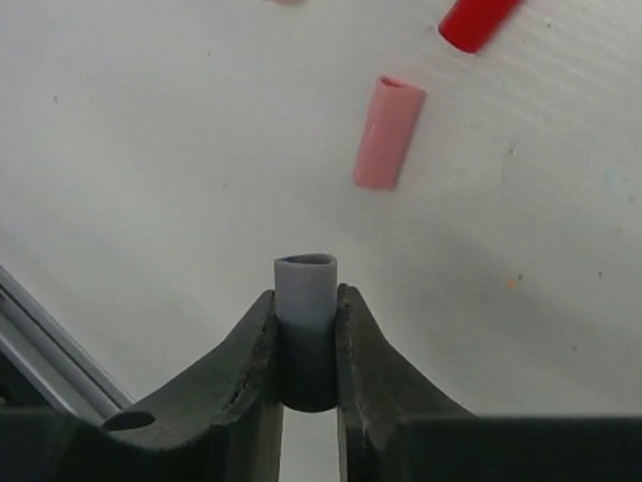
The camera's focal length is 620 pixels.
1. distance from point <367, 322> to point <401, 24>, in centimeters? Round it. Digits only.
9
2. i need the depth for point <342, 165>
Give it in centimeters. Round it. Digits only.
19
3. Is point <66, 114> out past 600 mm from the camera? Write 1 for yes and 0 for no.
0
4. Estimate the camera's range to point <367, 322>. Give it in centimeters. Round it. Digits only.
12
